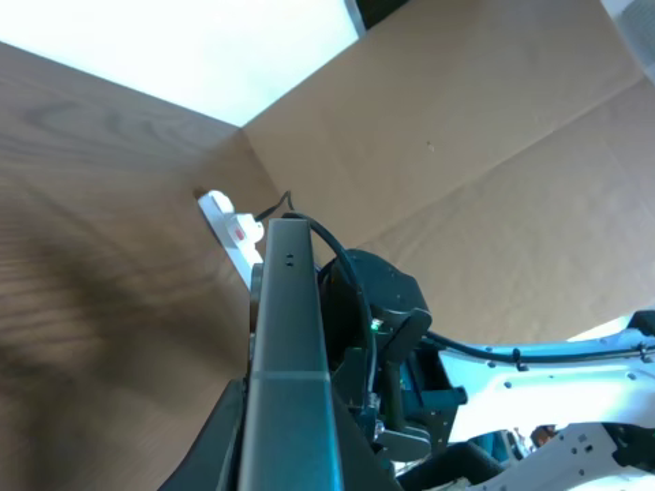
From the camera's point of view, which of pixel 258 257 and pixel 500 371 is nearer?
pixel 500 371

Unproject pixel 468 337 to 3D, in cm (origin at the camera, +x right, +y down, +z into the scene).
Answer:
(31.8, 20.9, 103.2)

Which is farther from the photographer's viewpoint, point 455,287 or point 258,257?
point 455,287

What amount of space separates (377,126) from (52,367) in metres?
0.880

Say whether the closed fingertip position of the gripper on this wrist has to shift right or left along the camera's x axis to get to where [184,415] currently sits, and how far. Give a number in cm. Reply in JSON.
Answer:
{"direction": "left", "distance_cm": 13.3}

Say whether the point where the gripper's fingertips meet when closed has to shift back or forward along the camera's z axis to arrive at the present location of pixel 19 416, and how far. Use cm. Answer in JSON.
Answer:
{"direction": "forward", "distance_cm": 19.0}

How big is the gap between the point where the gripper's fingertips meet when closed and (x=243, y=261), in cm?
61.7

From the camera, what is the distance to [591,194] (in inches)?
37.63

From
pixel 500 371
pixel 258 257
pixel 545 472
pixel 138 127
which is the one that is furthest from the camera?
pixel 258 257

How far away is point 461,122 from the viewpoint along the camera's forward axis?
1006mm

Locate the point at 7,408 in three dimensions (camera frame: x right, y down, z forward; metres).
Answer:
(-0.216, 0.110, 0.280)

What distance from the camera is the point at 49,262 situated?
37.5cm

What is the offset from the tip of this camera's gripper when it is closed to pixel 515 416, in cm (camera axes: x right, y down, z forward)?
(14.6, 9.2, 24.1)

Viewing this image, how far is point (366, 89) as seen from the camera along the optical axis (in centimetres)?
105.1

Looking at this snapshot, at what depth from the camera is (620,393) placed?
33.5cm

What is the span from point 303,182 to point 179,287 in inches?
24.39

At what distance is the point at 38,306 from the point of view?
34.2cm

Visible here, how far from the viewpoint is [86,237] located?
43.4 centimetres

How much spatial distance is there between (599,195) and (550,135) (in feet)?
0.520

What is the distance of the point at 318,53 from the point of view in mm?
1012

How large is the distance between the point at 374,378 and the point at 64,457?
226 mm

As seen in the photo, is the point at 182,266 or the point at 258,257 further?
the point at 258,257

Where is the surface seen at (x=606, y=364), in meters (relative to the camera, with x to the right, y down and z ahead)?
(0.209, 0.090, 0.347)

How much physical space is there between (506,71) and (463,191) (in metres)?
0.268

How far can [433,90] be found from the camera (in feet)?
3.331

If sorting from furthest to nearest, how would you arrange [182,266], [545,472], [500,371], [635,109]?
1. [635,109]
2. [182,266]
3. [545,472]
4. [500,371]

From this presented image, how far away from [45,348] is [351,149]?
0.852 meters
